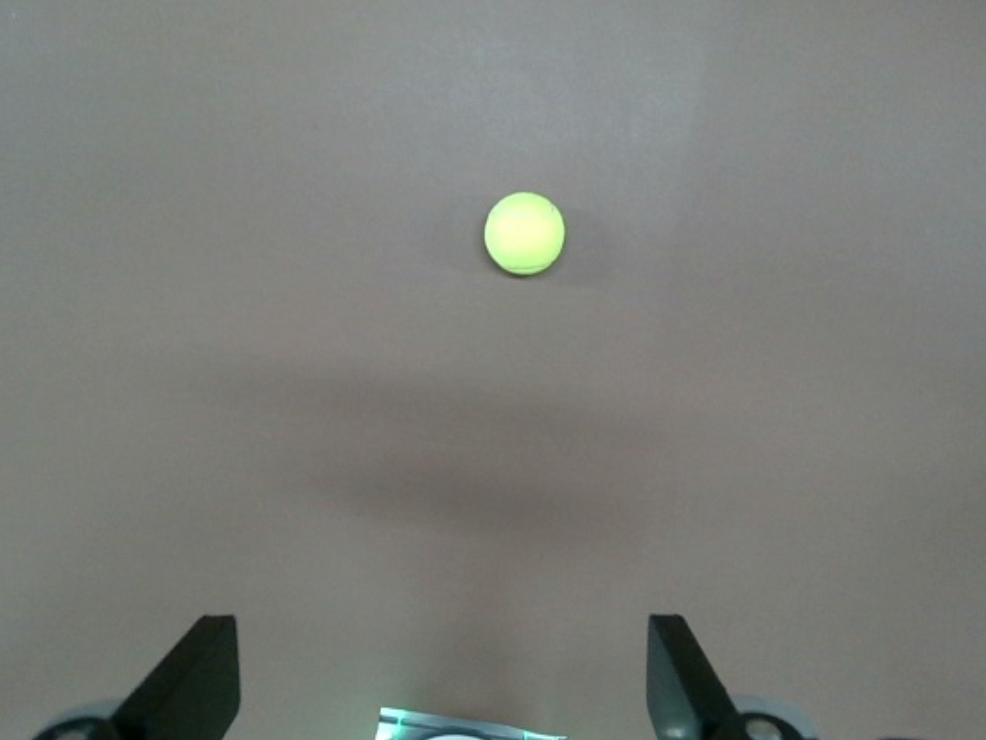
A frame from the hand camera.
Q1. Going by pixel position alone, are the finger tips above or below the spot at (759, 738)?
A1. The finger tips appear above the spot at (759, 738) in the photo.

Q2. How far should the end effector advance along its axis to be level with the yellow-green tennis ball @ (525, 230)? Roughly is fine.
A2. About 41 centimetres along the axis.

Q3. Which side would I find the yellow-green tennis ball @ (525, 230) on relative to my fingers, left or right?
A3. Right, I think.

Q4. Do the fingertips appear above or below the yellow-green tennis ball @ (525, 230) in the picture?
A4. In the picture, the fingertips are below the yellow-green tennis ball @ (525, 230).

